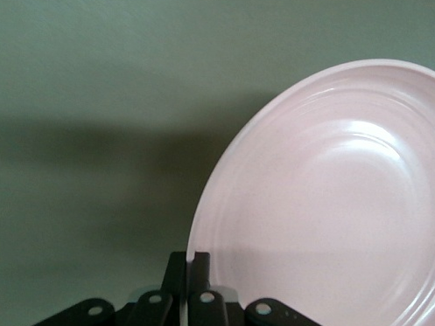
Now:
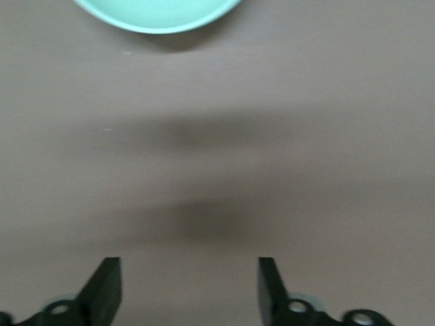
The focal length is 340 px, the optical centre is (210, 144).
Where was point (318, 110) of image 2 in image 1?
out of view
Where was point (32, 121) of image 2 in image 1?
out of view
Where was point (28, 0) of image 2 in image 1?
out of view
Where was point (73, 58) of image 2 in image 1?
out of view
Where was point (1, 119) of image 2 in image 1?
out of view
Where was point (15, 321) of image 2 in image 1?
on the gripper
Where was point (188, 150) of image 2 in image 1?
out of view
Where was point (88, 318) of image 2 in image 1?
on the gripper
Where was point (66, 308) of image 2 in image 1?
on the gripper
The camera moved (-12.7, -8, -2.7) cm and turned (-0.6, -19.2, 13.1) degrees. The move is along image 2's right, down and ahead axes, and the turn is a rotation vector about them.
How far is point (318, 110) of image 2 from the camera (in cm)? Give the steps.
Match in image 1: out of view, so can't triangulate
Depth by eye ≈ 26.8 cm
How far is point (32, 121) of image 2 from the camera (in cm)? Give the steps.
Match in image 1: out of view, so can't triangulate
Depth by eye ≈ 26.3 cm
